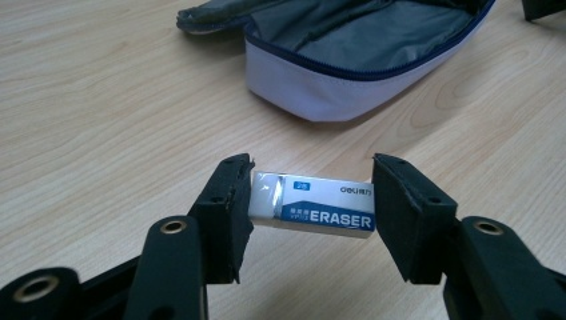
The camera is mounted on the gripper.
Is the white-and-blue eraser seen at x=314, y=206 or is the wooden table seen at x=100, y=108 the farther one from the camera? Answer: wooden table
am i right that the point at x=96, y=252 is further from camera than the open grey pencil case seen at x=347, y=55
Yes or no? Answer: no
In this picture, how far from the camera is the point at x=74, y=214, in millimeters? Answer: 156
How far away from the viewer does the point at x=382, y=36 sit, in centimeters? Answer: 25.0
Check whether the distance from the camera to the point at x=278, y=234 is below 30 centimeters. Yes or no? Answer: yes
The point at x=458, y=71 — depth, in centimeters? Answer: 23.5
